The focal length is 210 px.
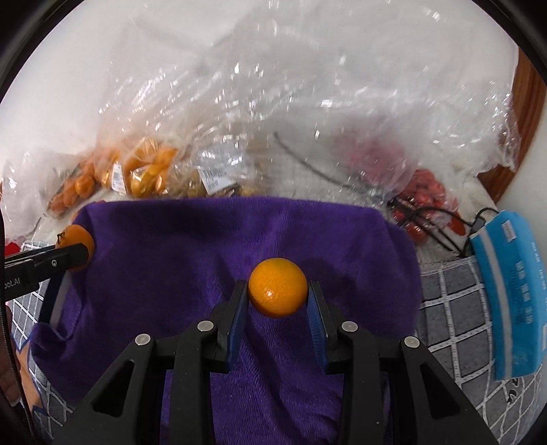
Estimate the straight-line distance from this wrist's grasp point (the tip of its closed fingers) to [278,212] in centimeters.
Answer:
5.8

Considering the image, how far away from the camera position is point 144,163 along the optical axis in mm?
210

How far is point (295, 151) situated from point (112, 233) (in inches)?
8.19

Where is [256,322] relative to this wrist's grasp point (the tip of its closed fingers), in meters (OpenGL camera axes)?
(-0.015, -0.025, -0.006)

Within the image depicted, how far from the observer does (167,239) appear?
17.6 cm

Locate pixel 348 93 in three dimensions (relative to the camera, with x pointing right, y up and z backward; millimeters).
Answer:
(43, 85, -102)

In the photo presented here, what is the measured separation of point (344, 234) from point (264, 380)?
11.6 centimetres

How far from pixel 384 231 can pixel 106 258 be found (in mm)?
266

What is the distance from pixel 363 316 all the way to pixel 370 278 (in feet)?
0.09

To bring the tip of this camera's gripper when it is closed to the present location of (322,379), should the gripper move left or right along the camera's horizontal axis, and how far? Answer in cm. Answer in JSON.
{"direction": "right", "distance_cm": 2.8}

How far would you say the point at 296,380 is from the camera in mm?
112

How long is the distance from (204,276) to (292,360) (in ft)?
0.30

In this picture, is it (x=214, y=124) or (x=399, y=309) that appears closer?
(x=399, y=309)

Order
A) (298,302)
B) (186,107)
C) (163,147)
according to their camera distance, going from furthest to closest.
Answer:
(163,147)
(186,107)
(298,302)

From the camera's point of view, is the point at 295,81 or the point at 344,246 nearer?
the point at 295,81

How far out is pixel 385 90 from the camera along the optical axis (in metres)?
0.09

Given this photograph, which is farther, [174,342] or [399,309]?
[399,309]

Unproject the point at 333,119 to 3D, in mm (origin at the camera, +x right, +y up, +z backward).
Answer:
(37, 74, -120)

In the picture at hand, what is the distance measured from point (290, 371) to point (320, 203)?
12.2 centimetres

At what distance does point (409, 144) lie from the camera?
0.392 feet

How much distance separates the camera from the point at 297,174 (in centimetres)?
18.7

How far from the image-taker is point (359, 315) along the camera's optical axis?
12.8cm

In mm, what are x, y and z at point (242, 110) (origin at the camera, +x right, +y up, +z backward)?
(-27, 96, -144)

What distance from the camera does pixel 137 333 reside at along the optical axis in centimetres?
12.9

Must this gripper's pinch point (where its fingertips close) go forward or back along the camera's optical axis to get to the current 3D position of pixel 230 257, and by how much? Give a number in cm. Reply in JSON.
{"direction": "forward", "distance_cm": 3.4}

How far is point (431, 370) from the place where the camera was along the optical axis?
45 mm

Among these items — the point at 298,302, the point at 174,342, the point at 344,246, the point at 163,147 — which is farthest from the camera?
the point at 163,147
